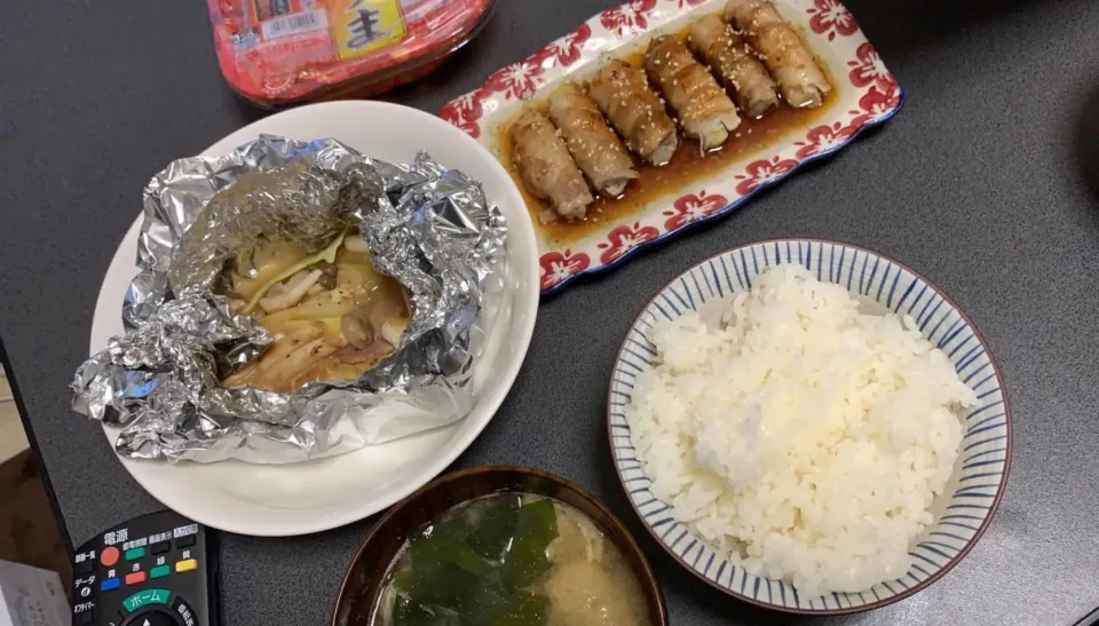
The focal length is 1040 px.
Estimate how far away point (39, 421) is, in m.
0.462
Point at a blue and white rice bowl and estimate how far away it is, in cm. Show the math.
Location: (888, 294)
Endpoints: (624, 346), (1005, 480)
Size in the image = sqrt((1005 - 624)^2 + (480 - 346)^2) = 404 px
Actual size ≈ 14.9 cm
Depth = focal length * actual size / size in the image = 1040 * 14.9 / 404 = 38.4 cm
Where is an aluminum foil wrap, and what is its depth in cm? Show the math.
Location: (215, 339)
Endpoints: (74, 390), (504, 222)
Size in the image = sqrt((504 - 74)^2 + (390 - 222)^2) = 462 px
Actual size ≈ 18.7 cm
Depth = focal length * actual size / size in the image = 1040 * 18.7 / 462 = 42.1 cm
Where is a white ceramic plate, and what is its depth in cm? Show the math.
Location: (379, 462)
Endpoints: (248, 531), (465, 136)
Size in the image = sqrt((465 - 248)^2 + (531 - 136)^2) = 451 px
Actual size ≈ 18.2 cm
Depth = focal length * actual size / size in the image = 1040 * 18.2 / 451 = 42.0 cm
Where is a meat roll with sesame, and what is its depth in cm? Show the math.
Location: (591, 141)
Endpoints: (558, 88), (622, 191)
Size in the image = sqrt((622 - 558)^2 + (191 - 88)^2) = 121 px
Actual size ≈ 5.9 cm
Depth = focal length * actual size / size in the image = 1040 * 5.9 / 121 = 50.7 cm
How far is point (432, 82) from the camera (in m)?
0.533
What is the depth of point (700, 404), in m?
0.390
